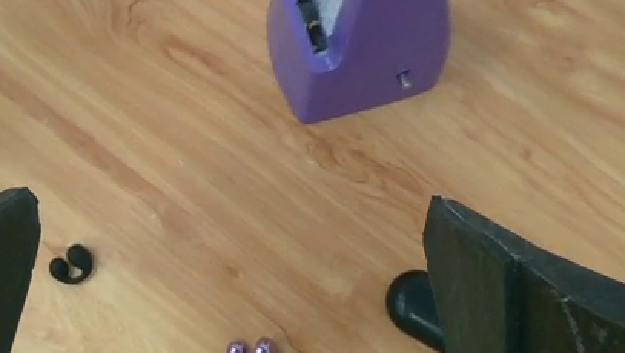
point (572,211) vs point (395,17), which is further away Point (572,211).
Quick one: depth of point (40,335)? 40.3 centimetres.
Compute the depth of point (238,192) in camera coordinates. 43.6 centimetres.
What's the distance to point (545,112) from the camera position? 46.4 centimetres.
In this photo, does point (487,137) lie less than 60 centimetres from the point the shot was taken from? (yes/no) Yes.
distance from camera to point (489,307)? 11.1 centimetres.
